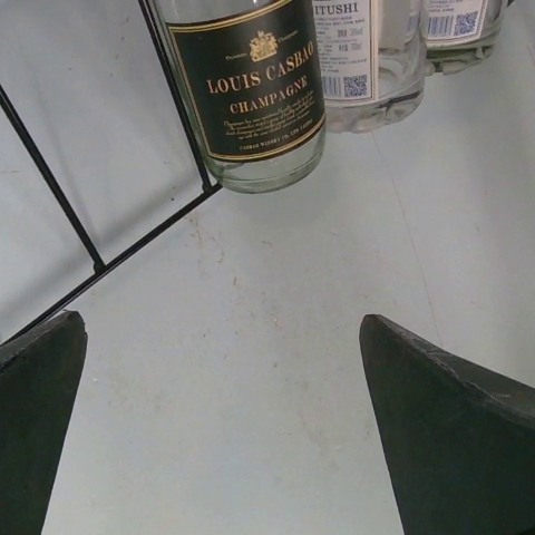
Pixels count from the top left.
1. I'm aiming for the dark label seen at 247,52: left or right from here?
Right
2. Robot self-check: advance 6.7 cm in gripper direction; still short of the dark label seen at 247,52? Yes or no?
Yes
